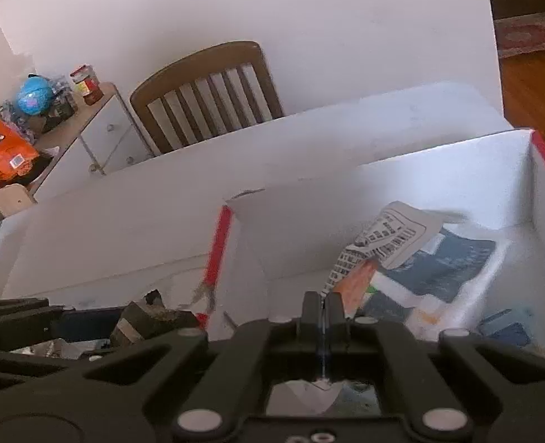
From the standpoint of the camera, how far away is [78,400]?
0.199 ft

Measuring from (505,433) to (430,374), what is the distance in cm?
2.0

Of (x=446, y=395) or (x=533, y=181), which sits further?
(x=533, y=181)

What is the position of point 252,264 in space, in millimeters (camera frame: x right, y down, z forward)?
(-18, 37, 361)

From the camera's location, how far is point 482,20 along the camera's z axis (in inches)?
39.84

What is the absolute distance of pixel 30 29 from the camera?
110.7 cm

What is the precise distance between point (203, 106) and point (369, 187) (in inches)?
39.01

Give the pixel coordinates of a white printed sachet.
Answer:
(384,239)

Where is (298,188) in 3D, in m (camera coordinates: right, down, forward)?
(0.021, -0.026, 0.330)

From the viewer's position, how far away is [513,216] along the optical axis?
319 mm

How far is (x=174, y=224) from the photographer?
0.549 meters

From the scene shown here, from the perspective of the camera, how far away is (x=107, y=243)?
584mm

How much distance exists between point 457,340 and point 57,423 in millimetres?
77

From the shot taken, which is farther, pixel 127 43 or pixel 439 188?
pixel 127 43

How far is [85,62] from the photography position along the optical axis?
1.187m

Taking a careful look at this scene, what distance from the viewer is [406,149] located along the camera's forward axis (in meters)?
0.478

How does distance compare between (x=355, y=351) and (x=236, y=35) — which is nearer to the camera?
(x=355, y=351)

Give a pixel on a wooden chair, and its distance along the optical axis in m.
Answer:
(211, 96), 1.218 m

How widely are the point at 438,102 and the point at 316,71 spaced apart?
70.7 cm
